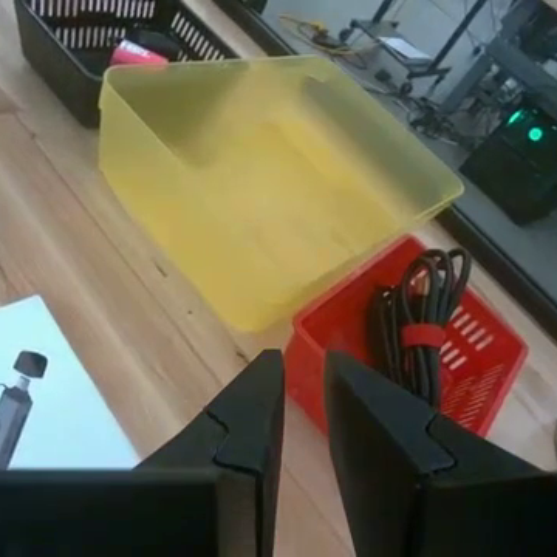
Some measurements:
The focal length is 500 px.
[request] The red basket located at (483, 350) left of the gripper? (yes/no)
[reply] No.
[request] How far is it, along the gripper's heading, from the fingertips to the yellow bin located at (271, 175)?
[reply] About 34.2 centimetres.
